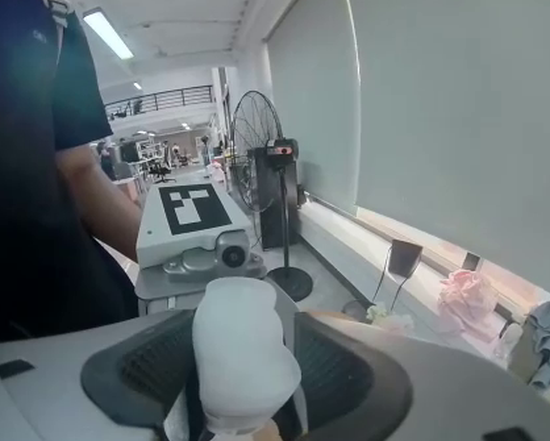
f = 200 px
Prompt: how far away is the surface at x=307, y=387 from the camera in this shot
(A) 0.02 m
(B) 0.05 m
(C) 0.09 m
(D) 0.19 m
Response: C

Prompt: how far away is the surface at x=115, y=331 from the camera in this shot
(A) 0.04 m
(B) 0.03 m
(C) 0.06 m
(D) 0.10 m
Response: C

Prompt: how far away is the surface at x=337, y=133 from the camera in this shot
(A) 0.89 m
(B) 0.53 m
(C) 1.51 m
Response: C

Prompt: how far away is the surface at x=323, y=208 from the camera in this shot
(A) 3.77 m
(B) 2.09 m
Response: B

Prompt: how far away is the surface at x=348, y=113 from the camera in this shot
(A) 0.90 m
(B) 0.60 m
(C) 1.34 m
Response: C

